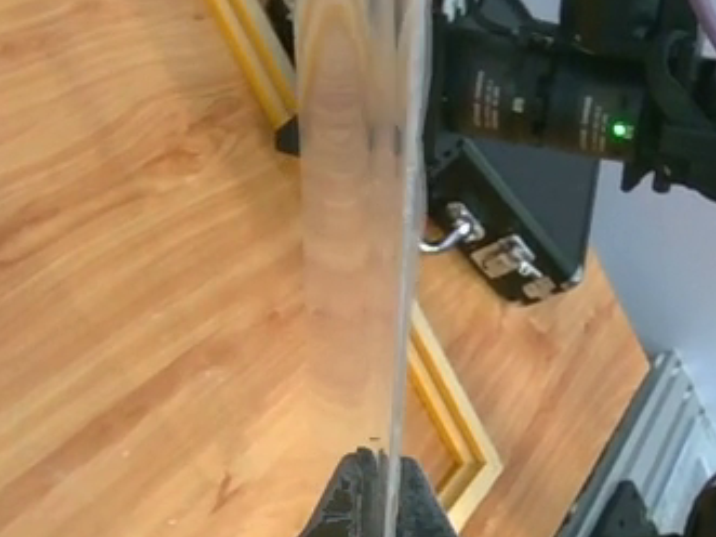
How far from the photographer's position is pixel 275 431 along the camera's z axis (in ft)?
1.681

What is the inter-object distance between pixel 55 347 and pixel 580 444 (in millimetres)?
467

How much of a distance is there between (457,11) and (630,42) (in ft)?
0.304

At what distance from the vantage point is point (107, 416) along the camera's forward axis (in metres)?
0.438

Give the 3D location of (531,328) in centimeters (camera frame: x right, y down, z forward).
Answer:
(14.0, 4.9, 75.2)

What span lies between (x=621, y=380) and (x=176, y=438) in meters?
0.507

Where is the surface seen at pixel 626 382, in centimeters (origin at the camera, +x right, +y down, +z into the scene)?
(24.8, 10.5, 85.0)

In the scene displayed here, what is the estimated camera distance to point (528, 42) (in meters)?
0.487

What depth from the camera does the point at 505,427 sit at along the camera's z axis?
2.228 feet

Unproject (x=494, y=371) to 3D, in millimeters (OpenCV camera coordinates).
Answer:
(102, 77, 692)

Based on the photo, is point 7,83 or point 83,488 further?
point 7,83

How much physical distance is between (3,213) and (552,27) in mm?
286

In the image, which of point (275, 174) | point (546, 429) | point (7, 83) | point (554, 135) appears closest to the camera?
point (7, 83)

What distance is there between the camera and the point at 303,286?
567 millimetres

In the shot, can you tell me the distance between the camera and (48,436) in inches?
16.23

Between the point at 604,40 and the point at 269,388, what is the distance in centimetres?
25.2

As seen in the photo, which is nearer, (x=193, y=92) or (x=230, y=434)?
(x=230, y=434)

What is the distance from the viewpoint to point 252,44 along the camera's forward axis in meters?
0.590

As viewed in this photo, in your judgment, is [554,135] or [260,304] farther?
[260,304]

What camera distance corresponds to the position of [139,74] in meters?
0.523

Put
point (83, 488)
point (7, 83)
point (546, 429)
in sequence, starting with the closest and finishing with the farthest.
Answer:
point (83, 488) < point (7, 83) < point (546, 429)

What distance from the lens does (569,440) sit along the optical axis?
74.1cm
